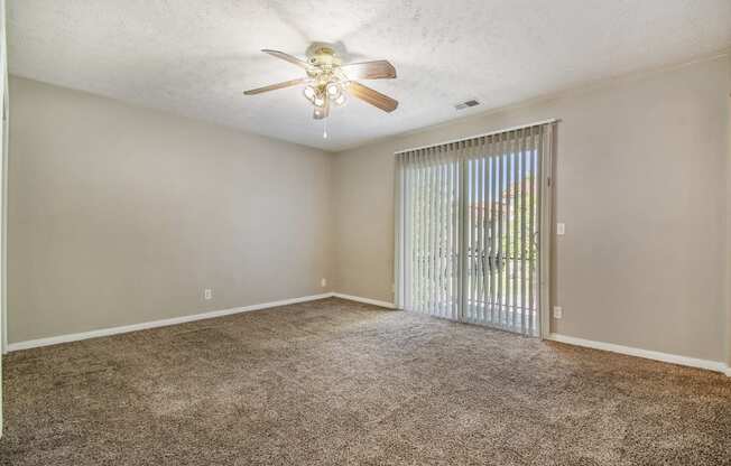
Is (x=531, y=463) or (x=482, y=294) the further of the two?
(x=482, y=294)

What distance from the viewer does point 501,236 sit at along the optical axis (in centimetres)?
406

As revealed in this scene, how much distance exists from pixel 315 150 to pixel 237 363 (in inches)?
153

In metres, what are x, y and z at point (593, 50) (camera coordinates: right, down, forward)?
(1.84, -1.47, 2.81)

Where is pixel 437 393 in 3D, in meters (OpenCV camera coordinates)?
(0.51, 1.14, 2.48)

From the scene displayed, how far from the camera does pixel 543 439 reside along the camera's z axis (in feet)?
6.31

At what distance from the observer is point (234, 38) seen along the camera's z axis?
8.75 feet

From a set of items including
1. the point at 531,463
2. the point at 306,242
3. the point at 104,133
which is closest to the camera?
the point at 531,463

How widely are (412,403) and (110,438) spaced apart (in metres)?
1.76

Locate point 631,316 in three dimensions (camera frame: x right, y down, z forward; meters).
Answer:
(2.47, 0.77, 3.24)

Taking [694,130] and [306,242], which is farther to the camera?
[306,242]

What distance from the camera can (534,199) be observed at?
3.82m

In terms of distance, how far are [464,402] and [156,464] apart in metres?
1.81

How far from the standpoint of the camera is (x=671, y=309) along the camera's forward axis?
3051mm

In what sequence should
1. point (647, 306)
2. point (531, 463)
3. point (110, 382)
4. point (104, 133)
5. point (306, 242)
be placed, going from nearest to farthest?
1. point (531, 463)
2. point (110, 382)
3. point (647, 306)
4. point (104, 133)
5. point (306, 242)

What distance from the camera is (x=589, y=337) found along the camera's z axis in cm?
348

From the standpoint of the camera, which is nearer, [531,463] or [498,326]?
[531,463]

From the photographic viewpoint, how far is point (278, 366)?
9.68 ft

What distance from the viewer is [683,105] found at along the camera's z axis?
3027 mm

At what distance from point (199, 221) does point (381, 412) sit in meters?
3.52

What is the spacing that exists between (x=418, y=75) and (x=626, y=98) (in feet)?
6.47

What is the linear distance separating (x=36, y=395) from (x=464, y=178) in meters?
4.44

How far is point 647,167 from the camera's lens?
318cm
